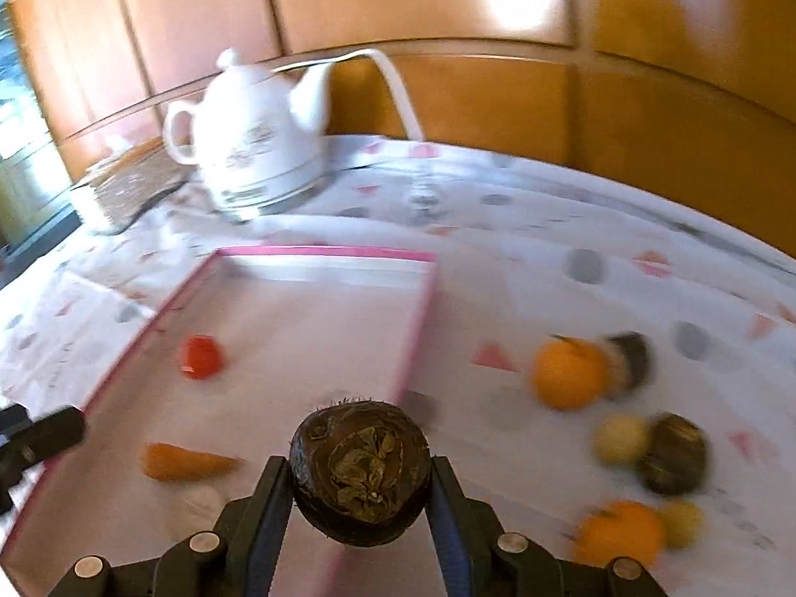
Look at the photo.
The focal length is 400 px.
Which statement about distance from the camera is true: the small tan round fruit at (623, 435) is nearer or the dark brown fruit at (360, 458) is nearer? The dark brown fruit is nearer.
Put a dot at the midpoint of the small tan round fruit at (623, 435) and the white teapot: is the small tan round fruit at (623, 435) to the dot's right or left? Right.
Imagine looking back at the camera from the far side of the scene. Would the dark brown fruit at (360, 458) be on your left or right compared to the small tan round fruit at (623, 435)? Right.
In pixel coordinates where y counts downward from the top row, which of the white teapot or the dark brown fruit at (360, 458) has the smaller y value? The white teapot.
